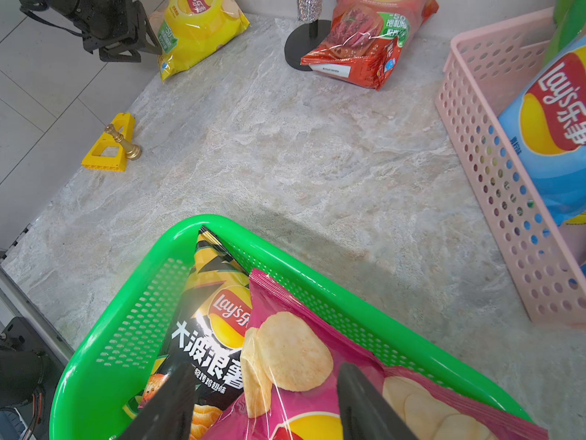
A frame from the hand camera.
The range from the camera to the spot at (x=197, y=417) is 8.3 inches.
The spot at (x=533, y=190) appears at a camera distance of 10.1 inches.
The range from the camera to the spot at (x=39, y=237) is 16.7 inches.
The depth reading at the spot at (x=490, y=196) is 12.5 inches.
